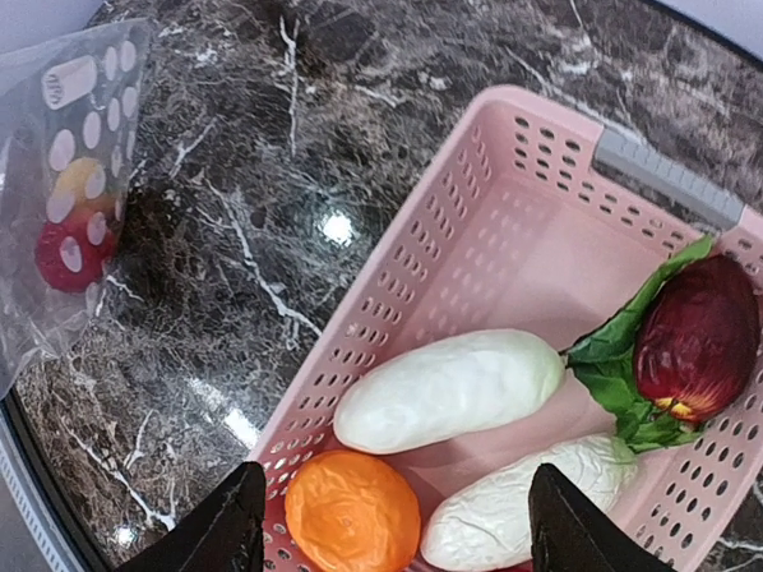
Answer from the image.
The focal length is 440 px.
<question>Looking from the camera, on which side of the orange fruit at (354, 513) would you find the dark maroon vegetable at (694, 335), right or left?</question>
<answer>right</answer>
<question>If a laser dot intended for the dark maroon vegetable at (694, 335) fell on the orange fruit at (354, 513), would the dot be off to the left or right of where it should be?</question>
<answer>left</answer>
